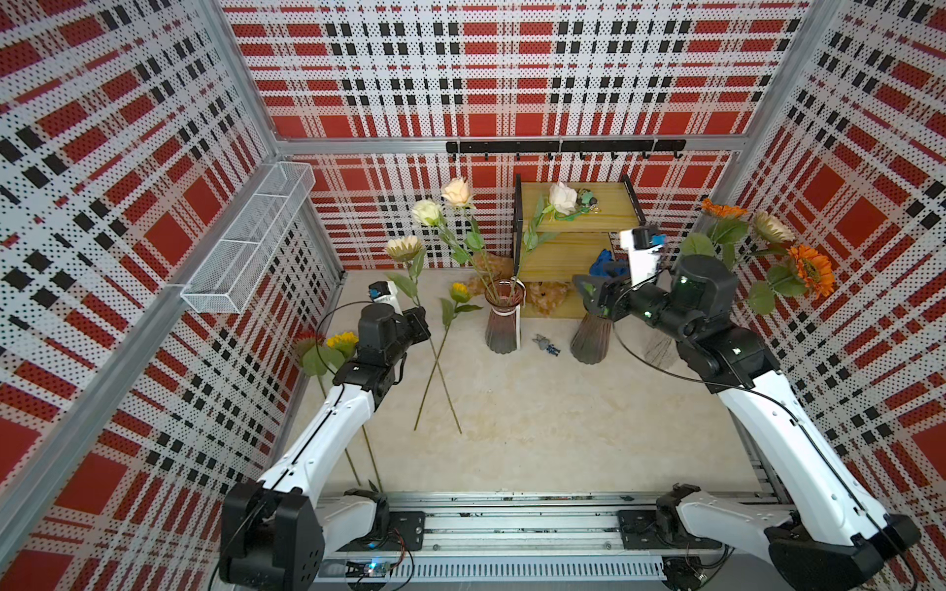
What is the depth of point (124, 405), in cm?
55.5
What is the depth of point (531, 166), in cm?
99.4
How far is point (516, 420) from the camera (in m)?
0.91
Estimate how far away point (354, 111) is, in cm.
86.7
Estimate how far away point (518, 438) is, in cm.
88.1
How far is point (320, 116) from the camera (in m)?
0.88
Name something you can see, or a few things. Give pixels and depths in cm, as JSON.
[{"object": "cream rose", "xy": [458, 191], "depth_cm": 78.3}, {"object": "pale green rose", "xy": [426, 212], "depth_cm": 80.0}, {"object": "pink glass vase with ribbon", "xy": [505, 297], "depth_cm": 93.9}, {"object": "green toy with lanyard", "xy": [586, 201], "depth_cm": 90.2}, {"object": "black hook rail", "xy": [454, 147], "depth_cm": 90.1}, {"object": "brown teddy bear", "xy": [541, 295], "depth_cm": 106.2}]
